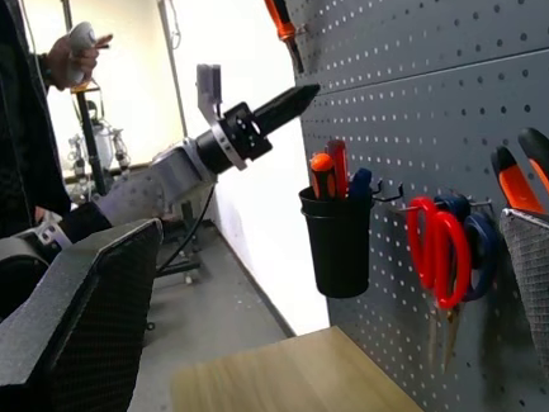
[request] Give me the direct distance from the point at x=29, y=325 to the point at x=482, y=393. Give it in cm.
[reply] 47.4 cm
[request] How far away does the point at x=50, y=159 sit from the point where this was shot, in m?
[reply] 0.930 m
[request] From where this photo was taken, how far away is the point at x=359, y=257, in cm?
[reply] 52.7 cm
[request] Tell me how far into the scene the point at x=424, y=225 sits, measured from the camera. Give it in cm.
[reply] 41.6 cm
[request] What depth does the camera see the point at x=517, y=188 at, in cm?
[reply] 30.1 cm
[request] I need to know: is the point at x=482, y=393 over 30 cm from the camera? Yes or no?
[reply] yes
